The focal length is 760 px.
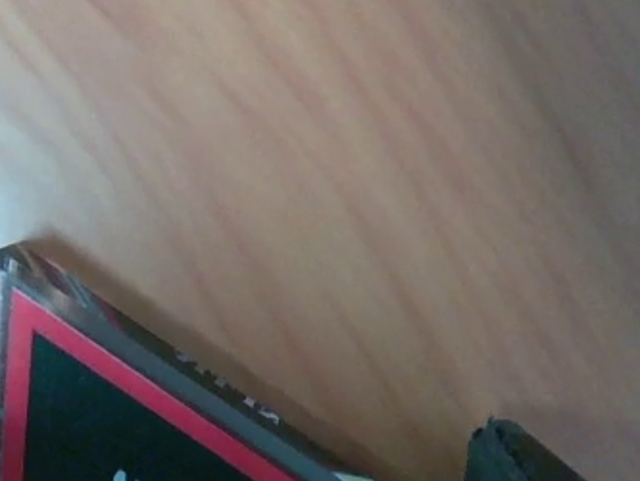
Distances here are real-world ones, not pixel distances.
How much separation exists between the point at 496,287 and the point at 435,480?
0.086ft

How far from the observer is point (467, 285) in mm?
100

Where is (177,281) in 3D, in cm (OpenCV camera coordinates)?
(-1.8, 0.5, 9.5)

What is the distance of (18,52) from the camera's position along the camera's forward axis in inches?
3.49

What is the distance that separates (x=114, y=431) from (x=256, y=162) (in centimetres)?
3.7

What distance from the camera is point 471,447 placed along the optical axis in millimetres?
95

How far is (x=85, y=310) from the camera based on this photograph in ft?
0.28

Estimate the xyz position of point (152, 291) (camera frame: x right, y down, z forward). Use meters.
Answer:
(-0.021, 0.006, 0.095)

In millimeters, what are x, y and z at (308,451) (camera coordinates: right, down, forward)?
(-2, 25, 92)

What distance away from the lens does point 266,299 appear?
0.10 m

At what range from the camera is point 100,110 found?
91mm

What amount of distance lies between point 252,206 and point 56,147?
26 mm

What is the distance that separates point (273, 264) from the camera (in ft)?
0.32

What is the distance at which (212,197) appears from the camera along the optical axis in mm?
94

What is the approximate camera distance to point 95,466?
0.09 metres

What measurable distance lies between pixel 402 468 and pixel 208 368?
29 millimetres

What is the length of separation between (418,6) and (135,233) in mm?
45

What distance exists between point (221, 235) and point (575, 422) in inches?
2.05
